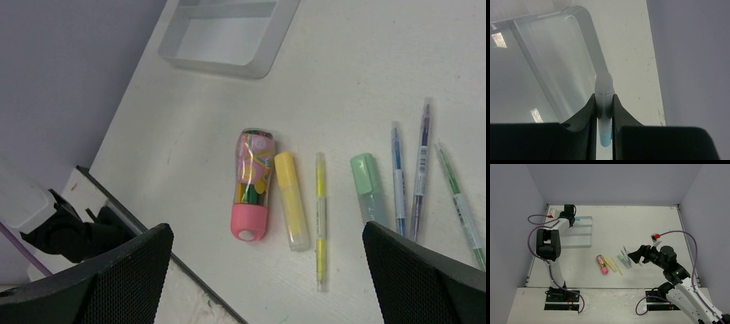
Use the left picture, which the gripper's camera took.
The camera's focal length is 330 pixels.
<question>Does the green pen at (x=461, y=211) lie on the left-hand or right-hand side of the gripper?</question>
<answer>right</answer>
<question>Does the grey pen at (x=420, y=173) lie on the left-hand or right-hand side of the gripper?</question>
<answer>right</answer>
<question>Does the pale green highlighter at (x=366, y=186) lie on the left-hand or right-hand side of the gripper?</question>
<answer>right</answer>
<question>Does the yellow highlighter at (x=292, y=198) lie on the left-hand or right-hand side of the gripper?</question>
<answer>right</answer>
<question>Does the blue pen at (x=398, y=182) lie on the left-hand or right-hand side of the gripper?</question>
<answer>right</answer>
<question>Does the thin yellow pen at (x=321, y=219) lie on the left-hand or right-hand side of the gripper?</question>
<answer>right</answer>
